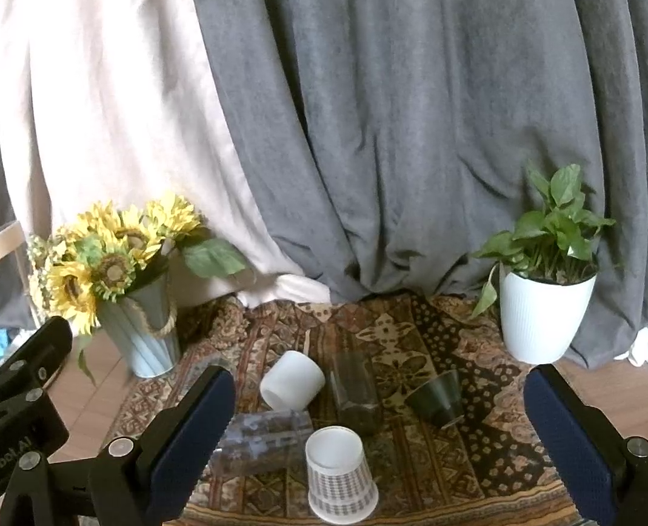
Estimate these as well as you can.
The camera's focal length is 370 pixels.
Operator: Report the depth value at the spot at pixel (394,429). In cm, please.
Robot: Approx. 42 centimeters
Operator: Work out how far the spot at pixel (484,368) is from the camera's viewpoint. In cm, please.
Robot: Approx. 49 centimeters
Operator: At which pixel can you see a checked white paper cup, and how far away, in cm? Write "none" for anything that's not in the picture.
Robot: (342,475), 29 centimeters
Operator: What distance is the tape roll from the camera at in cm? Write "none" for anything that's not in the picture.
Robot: none
